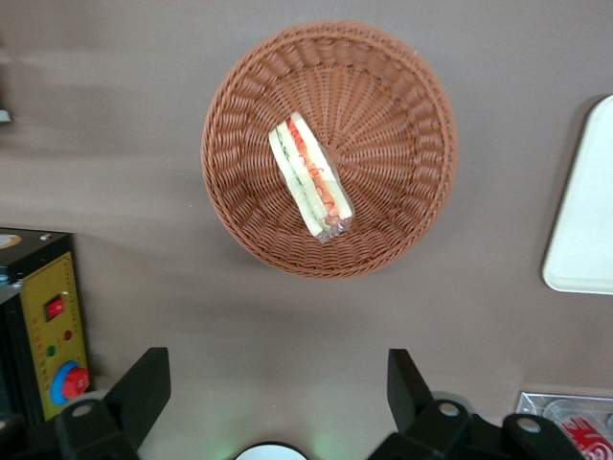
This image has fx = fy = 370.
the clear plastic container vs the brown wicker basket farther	the clear plastic container
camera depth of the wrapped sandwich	0.39 m
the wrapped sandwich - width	0.05 m
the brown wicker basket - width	0.29 m
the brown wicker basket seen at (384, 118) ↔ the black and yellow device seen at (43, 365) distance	0.53 m
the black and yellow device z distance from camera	0.47 m
